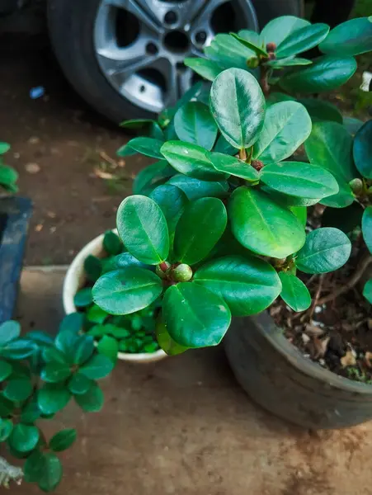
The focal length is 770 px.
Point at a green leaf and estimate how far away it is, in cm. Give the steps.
Position in the image: (241, 283)
Opposite edges: (197, 271), (279, 293)
Size in the image = √((279 − 197)² + (293 − 271)²) = 85 px
Actual size ≈ 7.1 cm
Distance = focal length × actual size ÷ size in the image = 770 × 7.1 ÷ 85 = 64.3 cm
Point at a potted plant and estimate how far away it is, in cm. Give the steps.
Position in the image: (101, 322)
Opposite edges: (82, 249), (137, 361)
Size in the image = √((137 − 82)² + (361 − 249)²) = 125 px
Actual size ≈ 16.8 cm
Distance = focal length × actual size ÷ size in the image = 770 × 16.8 ÷ 125 = 103.5 cm
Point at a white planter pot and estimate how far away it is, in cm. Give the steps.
Position in the image: (79, 282)
Opposite edges: (74, 259), (140, 361)
Size in the image = √((140 − 74)² + (361 − 259)²) = 121 px
Actual size ≈ 16.7 cm
Distance = focal length × actual size ÷ size in the image = 770 × 16.7 ÷ 121 = 106.3 cm
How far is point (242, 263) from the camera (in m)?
0.65
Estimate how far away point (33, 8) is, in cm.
134.5
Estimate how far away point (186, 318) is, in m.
0.63
